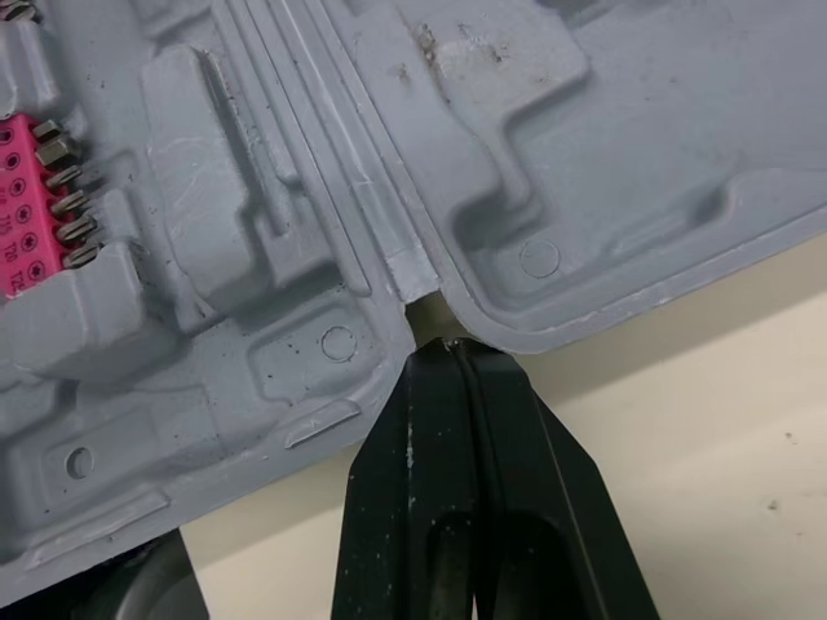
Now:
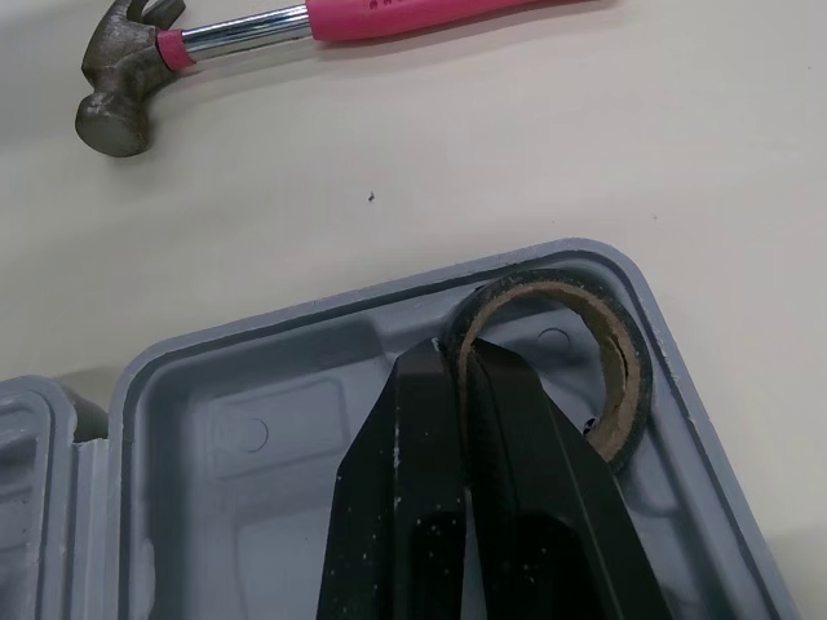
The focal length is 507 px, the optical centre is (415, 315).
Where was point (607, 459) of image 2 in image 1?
on the gripper
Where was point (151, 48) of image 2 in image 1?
out of view
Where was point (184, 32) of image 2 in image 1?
out of view
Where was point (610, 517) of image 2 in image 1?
on the gripper
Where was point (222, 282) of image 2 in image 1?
out of view
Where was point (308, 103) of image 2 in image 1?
out of view
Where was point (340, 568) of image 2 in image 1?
on the gripper
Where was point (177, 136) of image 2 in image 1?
out of view
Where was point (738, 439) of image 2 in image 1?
out of view
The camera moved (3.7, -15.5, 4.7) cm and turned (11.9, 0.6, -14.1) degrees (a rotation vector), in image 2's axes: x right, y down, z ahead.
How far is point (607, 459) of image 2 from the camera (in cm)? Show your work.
Same point in image 1: it moves with the camera, so can't triangulate
Depth ~ 9.3 cm
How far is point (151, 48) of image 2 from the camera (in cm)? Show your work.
Same point in image 1: out of view, so can't triangulate
Depth ~ 16.5 cm
